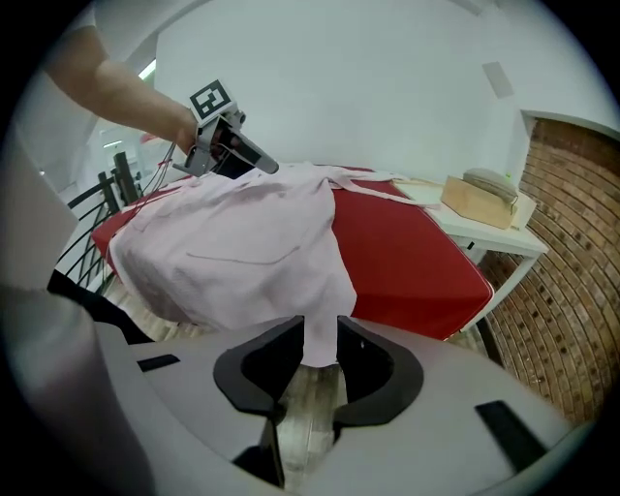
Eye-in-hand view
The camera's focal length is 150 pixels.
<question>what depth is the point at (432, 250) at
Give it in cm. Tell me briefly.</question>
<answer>I'd say 17.2 cm.</answer>
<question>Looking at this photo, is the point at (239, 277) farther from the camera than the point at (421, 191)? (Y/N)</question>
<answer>N.</answer>
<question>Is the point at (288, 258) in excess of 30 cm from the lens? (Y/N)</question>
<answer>N.</answer>
